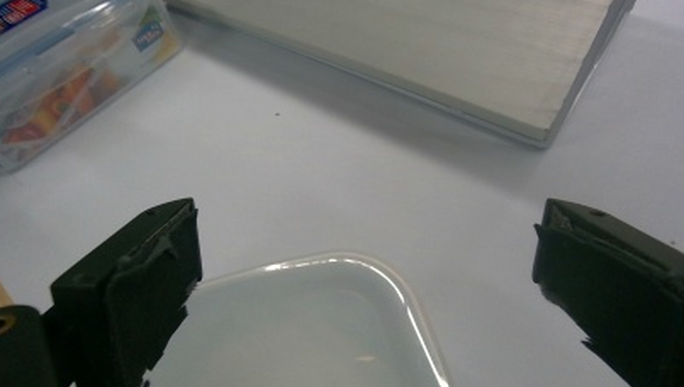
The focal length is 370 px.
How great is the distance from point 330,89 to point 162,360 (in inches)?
8.20

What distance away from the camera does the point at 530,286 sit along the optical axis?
184 mm

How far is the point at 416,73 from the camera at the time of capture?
0.839 ft

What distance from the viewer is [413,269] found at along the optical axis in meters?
0.197

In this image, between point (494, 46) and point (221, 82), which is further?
point (221, 82)

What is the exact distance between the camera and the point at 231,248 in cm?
21.8

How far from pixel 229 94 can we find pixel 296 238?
14.6 cm

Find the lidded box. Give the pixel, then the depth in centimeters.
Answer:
(61, 65), 26.6 centimeters

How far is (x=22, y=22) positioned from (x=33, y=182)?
11.3cm

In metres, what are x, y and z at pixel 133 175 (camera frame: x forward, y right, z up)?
(0.260, -0.150, 0.013)

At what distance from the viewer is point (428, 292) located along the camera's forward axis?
0.189 meters

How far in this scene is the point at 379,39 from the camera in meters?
0.282

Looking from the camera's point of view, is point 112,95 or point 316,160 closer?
point 316,160

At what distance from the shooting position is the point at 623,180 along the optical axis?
0.682 ft

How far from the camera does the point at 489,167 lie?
0.224 m

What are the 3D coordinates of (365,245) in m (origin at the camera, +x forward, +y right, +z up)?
(0.208, 0.013, -0.029)

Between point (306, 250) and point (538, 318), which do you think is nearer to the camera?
point (538, 318)

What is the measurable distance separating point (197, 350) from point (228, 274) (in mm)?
42
